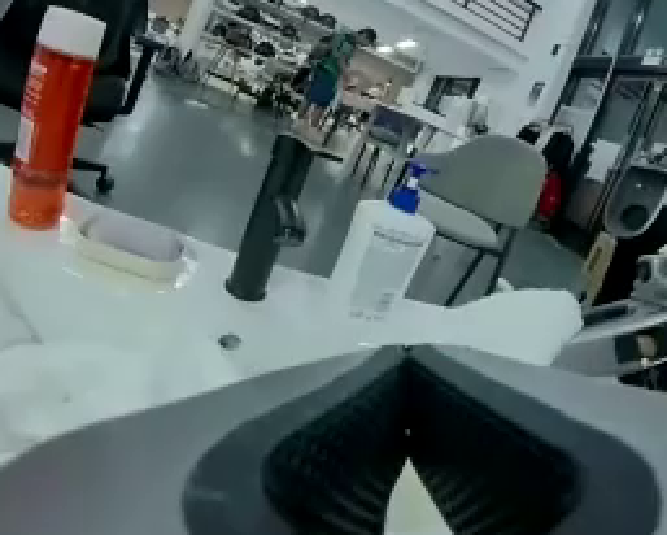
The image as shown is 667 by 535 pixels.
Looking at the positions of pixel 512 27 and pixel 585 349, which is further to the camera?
pixel 512 27

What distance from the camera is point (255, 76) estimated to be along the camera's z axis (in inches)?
207.89

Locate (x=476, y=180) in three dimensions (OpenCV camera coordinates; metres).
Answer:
(0.454, -0.265, 1.175)

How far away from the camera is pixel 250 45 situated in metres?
5.14

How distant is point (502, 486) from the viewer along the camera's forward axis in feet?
0.27

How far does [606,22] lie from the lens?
4.14 metres

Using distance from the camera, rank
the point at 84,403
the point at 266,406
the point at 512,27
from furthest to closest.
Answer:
the point at 512,27 > the point at 84,403 > the point at 266,406

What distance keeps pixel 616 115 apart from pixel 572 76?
3.903ft

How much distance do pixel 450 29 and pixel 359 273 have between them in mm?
6320

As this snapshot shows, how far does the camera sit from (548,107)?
5.03 meters

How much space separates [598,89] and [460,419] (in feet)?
19.89

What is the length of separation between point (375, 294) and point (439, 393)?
333 millimetres

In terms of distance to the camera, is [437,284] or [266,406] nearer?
[266,406]

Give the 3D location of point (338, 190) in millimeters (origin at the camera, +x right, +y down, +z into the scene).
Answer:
(34, -596, 3067)

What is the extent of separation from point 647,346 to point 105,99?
4.188 ft

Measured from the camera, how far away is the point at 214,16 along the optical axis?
4.95 meters

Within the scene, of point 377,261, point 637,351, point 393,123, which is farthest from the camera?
point 393,123

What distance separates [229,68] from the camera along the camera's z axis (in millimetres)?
5229

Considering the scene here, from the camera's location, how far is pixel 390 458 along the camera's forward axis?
0.359 feet

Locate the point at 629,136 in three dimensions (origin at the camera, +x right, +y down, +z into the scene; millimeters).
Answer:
(3622, -1427, 3786)

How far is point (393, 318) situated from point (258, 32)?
5.89 m

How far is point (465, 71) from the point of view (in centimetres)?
582.6

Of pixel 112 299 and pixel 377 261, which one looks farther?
pixel 377 261
